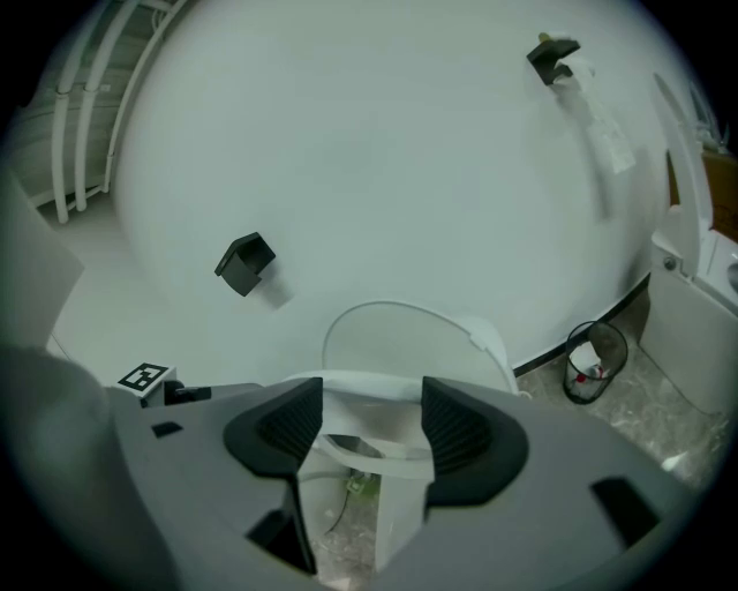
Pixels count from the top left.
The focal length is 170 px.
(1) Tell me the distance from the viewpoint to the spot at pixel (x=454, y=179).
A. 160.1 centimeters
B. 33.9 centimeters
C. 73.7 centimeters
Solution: B
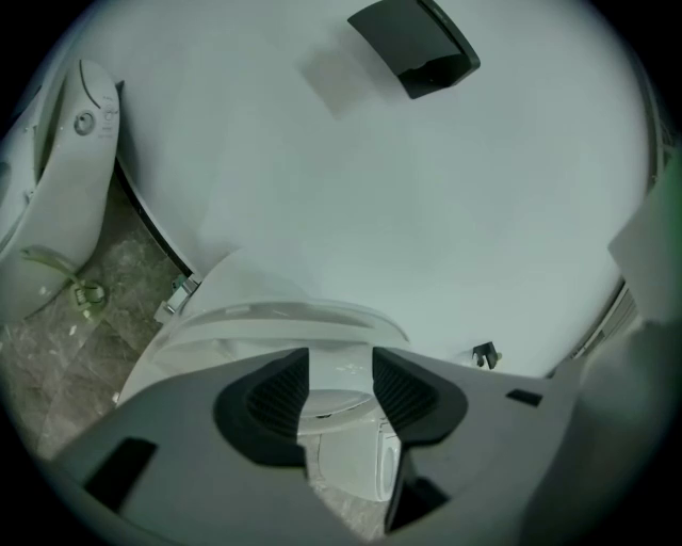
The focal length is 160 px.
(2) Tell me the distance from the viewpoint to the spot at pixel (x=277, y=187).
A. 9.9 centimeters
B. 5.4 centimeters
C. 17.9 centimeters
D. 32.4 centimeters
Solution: D
